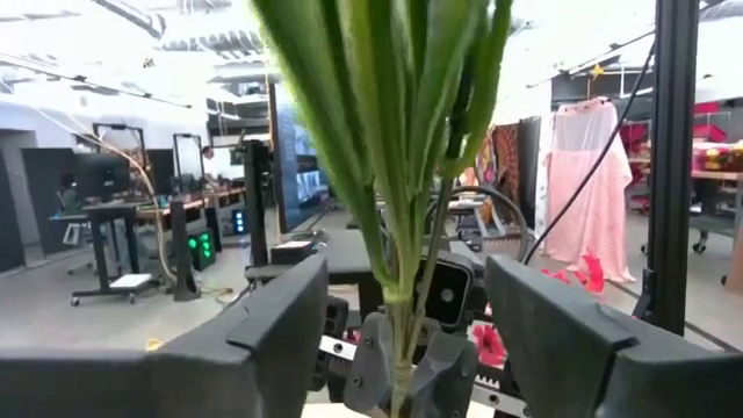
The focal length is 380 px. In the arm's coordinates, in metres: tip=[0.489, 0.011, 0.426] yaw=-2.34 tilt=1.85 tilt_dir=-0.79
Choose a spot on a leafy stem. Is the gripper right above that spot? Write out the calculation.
Leafy stem: pixel (399, 232)
Where the gripper would land: (409, 278)
Offset right in the image ~ -0.001 m
Offset up in the image ~ -0.001 m
Image right, in the arm's axes = (cos(yaw), sin(yaw)) = (cos(-2.34), sin(-2.34)) = (-0.696, -0.718)
Image up, in the arm's axes = (-sin(yaw), cos(yaw)) = (0.718, -0.696)
Move = offset right * image right + offset up * image up = -0.001 * (-0.696, -0.718) + (-0.001) * (0.718, -0.696) = (0.000, 0.001) m
Goal = tip + move = (0.489, 0.011) + (0.000, 0.001) = (0.489, 0.012) m
Distance to move = sqrt(0.000**2 + 0.001**2) = 0.001 m
Lined up (within 0.02 m)? 0.001 < 0.02, so yes
